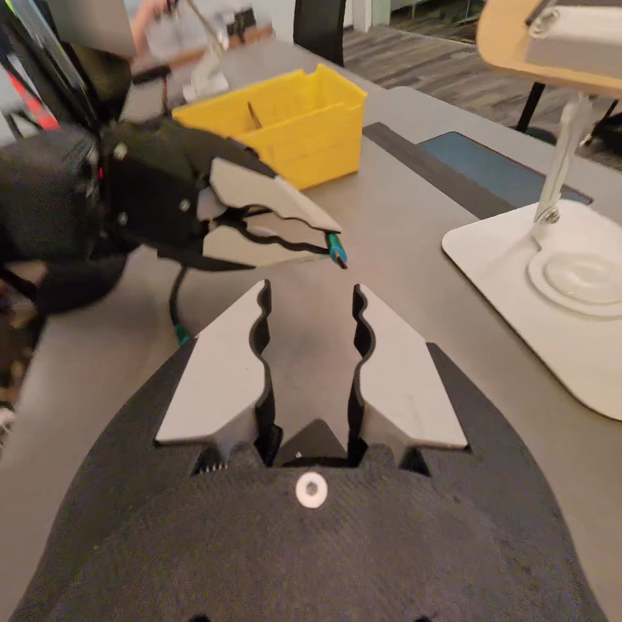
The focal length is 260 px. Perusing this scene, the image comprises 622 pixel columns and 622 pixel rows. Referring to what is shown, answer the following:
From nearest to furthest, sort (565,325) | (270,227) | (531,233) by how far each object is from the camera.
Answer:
(565,325)
(531,233)
(270,227)

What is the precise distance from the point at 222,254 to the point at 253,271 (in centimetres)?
14.7

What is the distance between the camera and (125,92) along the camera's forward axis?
1.479 m

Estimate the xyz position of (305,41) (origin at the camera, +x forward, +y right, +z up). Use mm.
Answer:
(1318, -29, 1359)

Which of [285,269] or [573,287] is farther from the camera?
[285,269]

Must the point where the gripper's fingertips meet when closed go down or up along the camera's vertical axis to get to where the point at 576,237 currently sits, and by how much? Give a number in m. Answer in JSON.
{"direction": "up", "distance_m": 0.062}

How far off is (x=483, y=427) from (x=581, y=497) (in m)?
0.184

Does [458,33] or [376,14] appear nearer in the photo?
[458,33]

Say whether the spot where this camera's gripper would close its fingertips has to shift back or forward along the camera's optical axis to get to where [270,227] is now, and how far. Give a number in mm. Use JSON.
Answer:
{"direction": "forward", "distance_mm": 238}

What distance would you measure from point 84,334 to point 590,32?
0.514 m

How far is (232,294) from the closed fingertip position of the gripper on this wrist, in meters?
0.200

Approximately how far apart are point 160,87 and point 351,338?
5.048 feet

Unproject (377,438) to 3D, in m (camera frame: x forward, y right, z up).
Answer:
(0.070, 0.018, -0.034)

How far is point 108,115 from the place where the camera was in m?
1.490

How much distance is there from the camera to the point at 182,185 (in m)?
0.170

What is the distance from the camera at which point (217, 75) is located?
107.8 cm

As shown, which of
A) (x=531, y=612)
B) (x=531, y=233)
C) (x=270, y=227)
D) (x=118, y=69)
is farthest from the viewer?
(x=118, y=69)

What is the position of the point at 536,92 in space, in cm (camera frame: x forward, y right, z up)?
(127.5, 110.4, 106.6)

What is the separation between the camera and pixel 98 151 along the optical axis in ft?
0.501

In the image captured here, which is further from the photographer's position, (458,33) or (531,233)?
(458,33)

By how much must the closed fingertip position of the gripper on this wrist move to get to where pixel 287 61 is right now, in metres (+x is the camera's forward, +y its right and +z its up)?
(0.858, -0.090, 0.951)

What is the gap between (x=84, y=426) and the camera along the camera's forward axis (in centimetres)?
26.0

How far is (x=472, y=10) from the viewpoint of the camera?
125.00 inches

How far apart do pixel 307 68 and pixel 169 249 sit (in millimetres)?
1083

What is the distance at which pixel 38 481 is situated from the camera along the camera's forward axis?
0.776ft

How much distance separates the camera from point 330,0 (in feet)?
3.646
